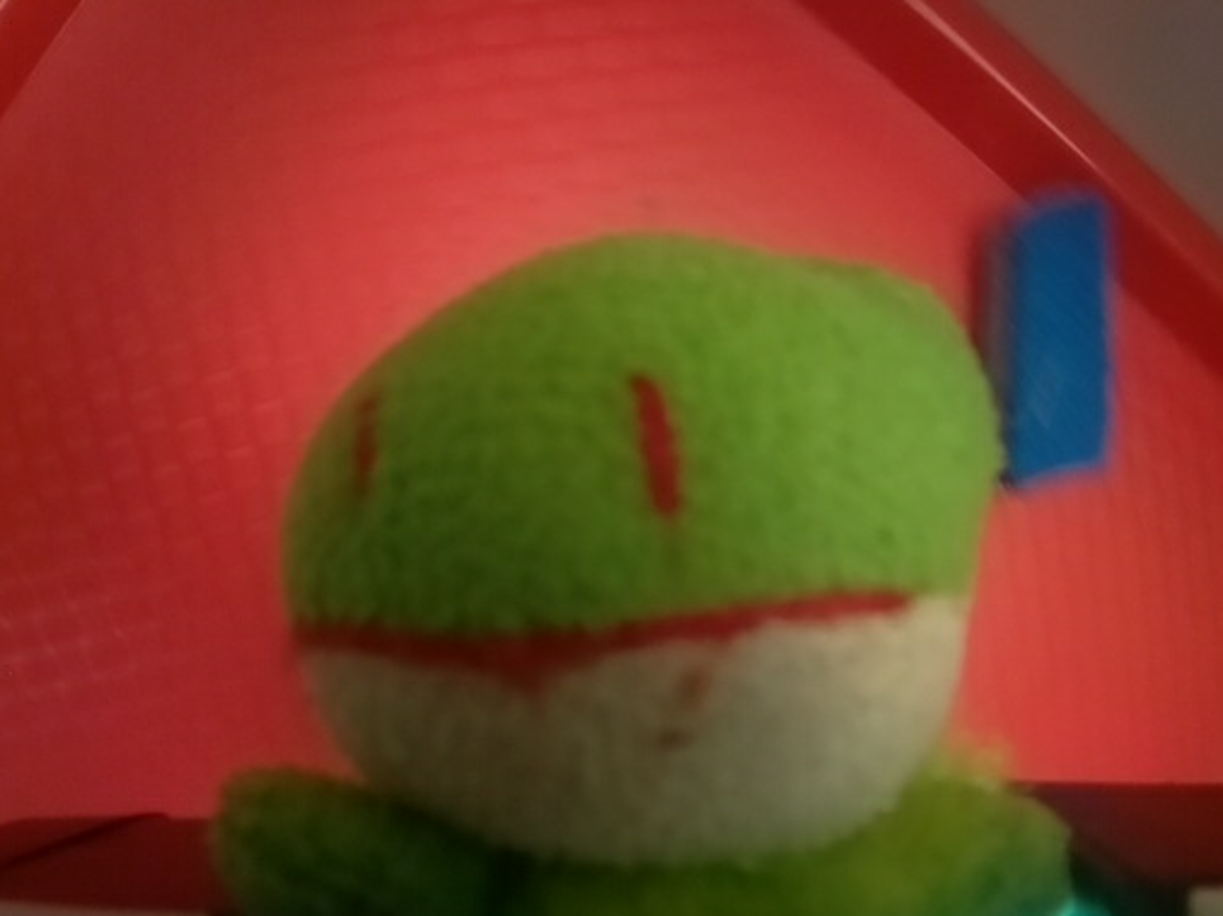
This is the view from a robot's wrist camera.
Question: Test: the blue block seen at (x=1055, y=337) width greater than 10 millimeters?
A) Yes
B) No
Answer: A

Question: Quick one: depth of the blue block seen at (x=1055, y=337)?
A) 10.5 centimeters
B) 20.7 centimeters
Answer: B

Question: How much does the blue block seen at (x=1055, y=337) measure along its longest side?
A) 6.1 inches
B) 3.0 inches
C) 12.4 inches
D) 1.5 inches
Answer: B

